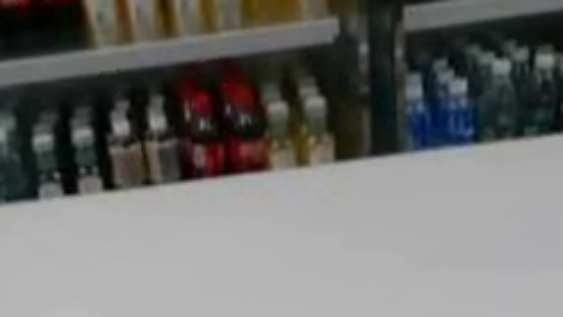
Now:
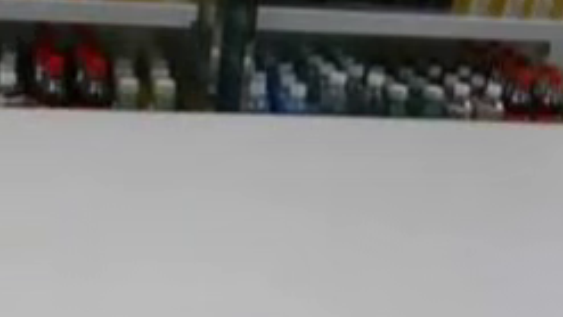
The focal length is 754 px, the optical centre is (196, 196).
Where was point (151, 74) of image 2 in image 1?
[299, 94]
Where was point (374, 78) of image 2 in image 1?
[543, 59]
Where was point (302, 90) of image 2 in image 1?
[462, 85]
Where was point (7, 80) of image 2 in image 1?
[158, 125]
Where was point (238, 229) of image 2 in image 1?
[424, 303]
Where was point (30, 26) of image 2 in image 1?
[173, 68]
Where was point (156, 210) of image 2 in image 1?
[330, 291]
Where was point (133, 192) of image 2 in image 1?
[303, 271]
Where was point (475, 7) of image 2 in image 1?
out of view
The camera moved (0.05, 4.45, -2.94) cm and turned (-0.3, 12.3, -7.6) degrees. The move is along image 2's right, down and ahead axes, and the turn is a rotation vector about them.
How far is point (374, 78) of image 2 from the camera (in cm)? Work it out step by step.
Same point in image 1: (543, 59)
Lens distortion: small
Without the rotation = (543, 59) rotated by (0.3, -12.3, 7.6) degrees = (376, 98)
Shift in y = 98 - 78 = 20 px
Pixels from centre = 98 - 196 = -98 px
Depth = (focal length * move down - pixels from centre * move ahead) / shift = (754 * 4.45 - (-98) * (-2.94)) / 20 = (3355.3 - 288.12) / 20 = 3067.18 / 20 = 153.4 cm
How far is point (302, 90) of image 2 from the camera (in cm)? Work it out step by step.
Same point in image 1: (462, 85)
Lens distortion: small
Without the rotation = (462, 85) rotated by (0.3, -12.3, 7.6) degrees = (303, 111)
Shift in y = 111 - 90 = 21 px
Pixels from centre = 111 - 196 = -85 px
Depth = (focal length * move down - pixels from centre * move ahead) / shift = (754 * 4.45 - (-85) * (-2.94)) / 21 = (3355.3 - 249.9) / 21 = 3105.4 / 21 = 147.9 cm
